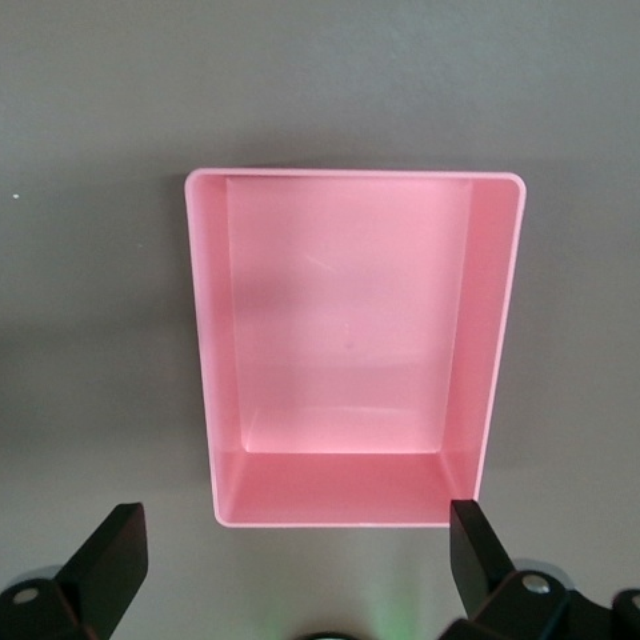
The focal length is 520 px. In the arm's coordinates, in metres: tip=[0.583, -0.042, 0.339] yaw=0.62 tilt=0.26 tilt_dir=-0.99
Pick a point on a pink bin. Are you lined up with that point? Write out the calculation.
Pink bin: pixel (354, 287)
Spot straight below the gripper: (320, 252)
Offset right in the picture ≈ 0.032 m
Offset up in the picture ≈ -0.035 m
Picture right, in the arm's axes = (cos(yaw), sin(yaw)) = (cos(0.62), sin(0.62)) = (0.814, 0.581)
Picture up, in the arm's axes = (-sin(yaw), cos(yaw)) = (-0.581, 0.814)
Move = offset right × picture right + offset up × picture up = 0.032 × (0.814, 0.581) + (-0.035) × (-0.581, 0.814) = (0.046, -0.010) m
New position = tip + move = (0.583, -0.042) + (0.046, -0.010) = (0.629, -0.052) m
Distance to move = √(0.046² + (-0.010)²) = 0.047 m
Lined up (within 0.02 m)? 0.047 ≥ 0.02, so no
